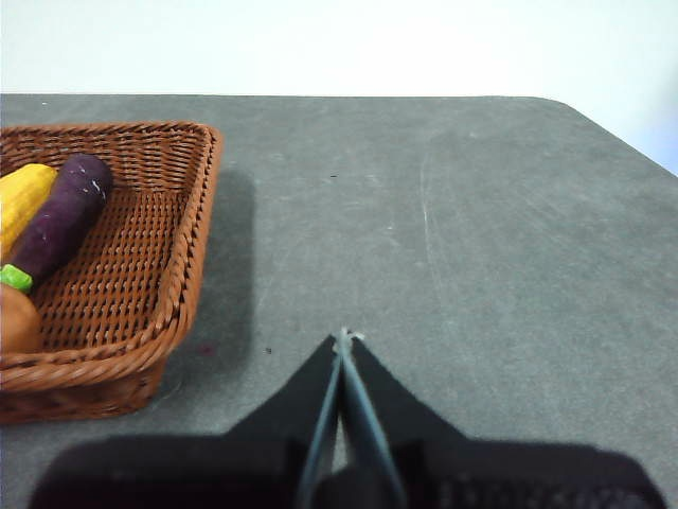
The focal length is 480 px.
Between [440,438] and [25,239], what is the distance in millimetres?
306

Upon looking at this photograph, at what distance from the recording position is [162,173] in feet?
1.378

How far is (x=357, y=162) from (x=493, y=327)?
0.881 feet

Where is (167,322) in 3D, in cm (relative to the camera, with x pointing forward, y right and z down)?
(21.6, -8.1, 3.1)

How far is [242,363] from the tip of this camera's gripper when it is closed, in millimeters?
166

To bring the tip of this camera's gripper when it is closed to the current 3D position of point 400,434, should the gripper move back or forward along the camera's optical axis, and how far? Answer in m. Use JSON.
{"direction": "back", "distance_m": 0.054}

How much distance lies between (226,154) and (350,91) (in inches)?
10.44

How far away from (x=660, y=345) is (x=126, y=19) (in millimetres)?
690

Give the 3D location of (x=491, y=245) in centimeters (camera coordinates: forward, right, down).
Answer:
(39.7, 11.9, -0.6)

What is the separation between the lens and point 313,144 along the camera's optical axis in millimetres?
560

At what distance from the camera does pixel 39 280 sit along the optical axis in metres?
0.288

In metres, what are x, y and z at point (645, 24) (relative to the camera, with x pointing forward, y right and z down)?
(0.678, 0.424, -0.325)

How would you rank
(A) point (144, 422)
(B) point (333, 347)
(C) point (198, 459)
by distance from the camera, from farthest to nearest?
(A) point (144, 422) → (B) point (333, 347) → (C) point (198, 459)

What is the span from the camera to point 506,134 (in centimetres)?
61.6

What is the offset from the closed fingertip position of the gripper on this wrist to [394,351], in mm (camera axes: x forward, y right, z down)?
(162, 29, 35)

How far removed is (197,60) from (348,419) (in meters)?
0.667

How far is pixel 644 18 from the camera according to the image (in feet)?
2.204

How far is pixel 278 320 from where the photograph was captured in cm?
31.4

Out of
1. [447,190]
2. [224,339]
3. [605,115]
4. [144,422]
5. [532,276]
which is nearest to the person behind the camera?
[144,422]

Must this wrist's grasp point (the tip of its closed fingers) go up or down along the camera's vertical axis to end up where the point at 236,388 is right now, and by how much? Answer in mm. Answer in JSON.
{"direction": "down", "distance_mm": 50}

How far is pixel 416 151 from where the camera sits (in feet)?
1.826

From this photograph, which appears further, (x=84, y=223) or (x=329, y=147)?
(x=329, y=147)

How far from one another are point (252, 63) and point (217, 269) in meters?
0.427

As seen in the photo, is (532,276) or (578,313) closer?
(578,313)

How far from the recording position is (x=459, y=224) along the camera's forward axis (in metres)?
0.423

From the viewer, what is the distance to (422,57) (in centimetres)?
68.8
